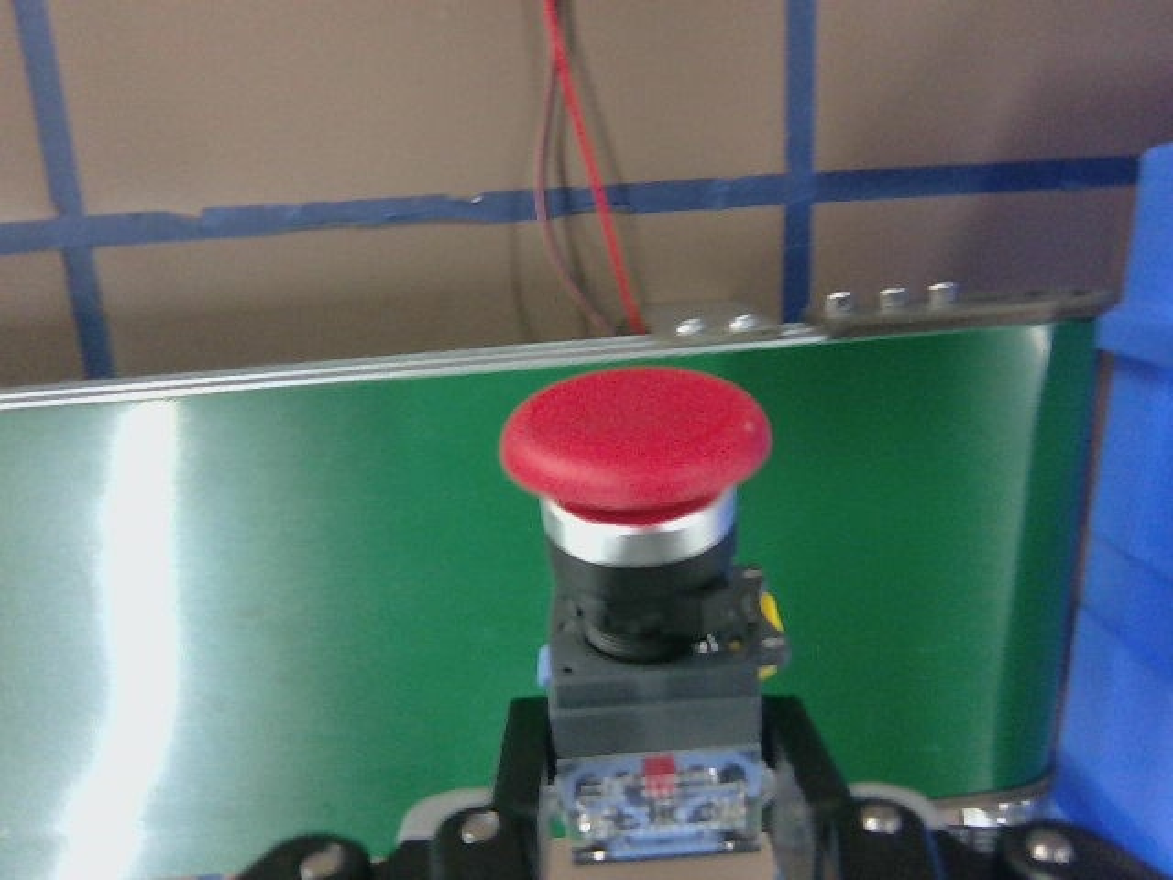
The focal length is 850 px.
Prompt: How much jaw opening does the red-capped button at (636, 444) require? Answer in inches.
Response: 1.7 inches

